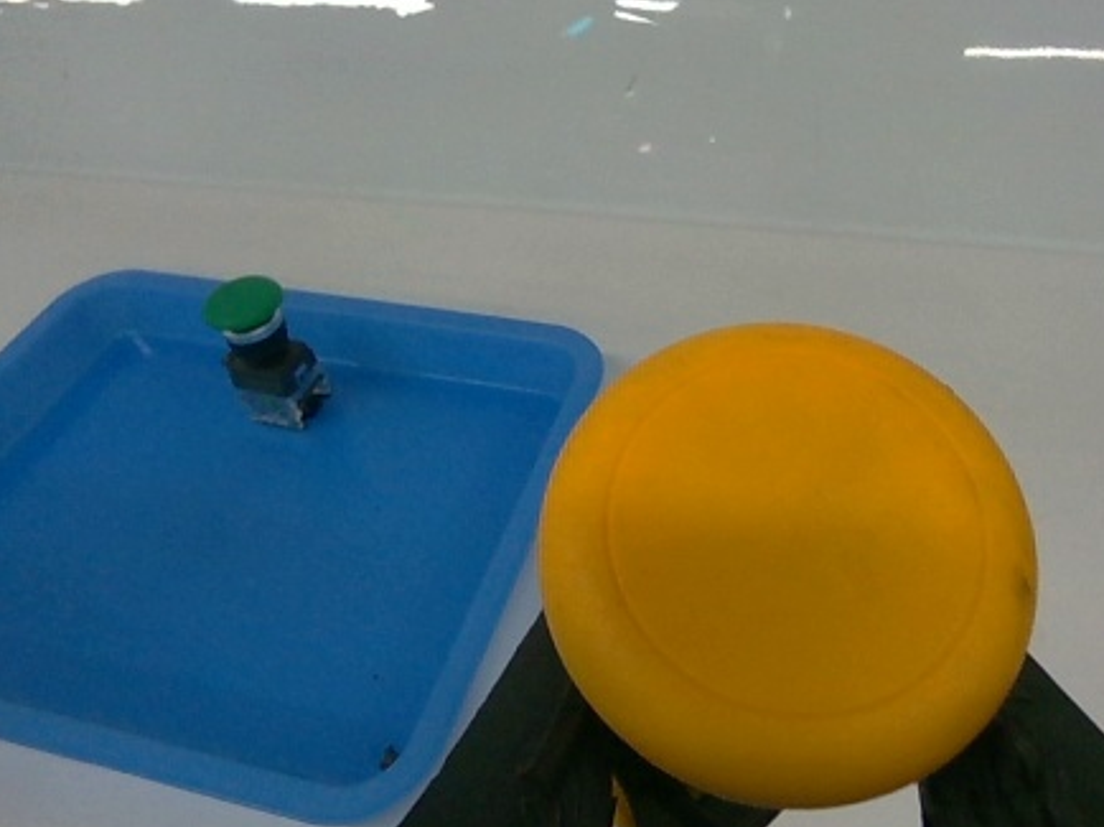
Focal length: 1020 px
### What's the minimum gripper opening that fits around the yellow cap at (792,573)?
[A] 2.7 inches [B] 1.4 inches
[B] 1.4 inches

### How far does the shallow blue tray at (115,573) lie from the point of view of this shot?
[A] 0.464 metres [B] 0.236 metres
[A] 0.464 metres

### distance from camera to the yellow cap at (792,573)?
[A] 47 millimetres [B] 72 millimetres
[B] 72 millimetres

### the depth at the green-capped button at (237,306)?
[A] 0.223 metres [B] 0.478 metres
[B] 0.478 metres

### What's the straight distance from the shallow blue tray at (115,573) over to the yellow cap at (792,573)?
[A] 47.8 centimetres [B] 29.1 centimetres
[A] 47.8 centimetres

